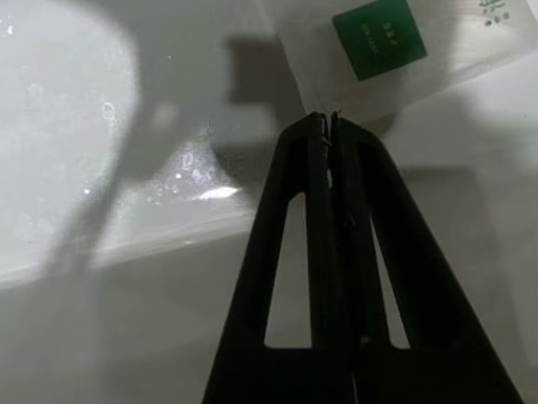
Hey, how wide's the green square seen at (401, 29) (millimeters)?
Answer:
about 28 millimeters
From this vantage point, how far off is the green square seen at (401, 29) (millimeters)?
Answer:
about 251 millimeters
